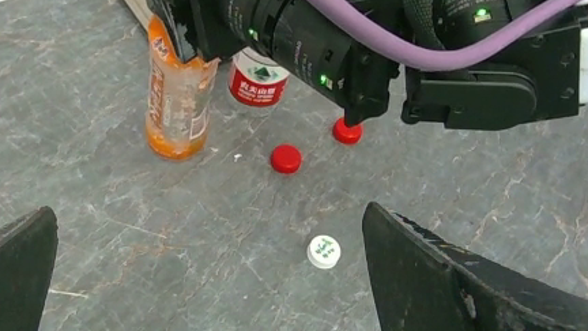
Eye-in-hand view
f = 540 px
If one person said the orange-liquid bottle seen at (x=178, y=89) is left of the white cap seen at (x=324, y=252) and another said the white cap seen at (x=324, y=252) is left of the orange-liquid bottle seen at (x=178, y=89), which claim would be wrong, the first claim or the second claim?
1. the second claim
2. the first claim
1
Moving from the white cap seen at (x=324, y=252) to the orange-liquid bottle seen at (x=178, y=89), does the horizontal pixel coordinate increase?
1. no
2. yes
1
